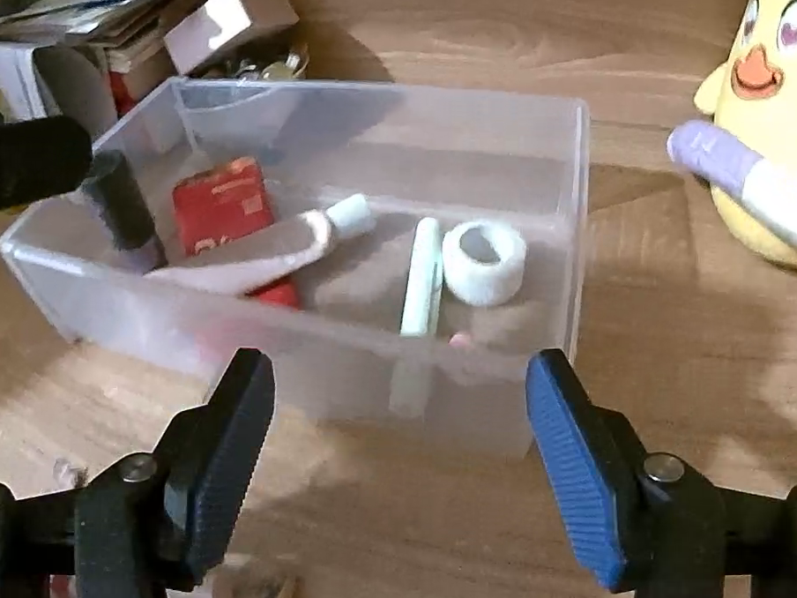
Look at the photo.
**Question:** Is the white tape roll at (486, 252)'s width bigger than 9 cm? Yes or no?
**Answer:** No

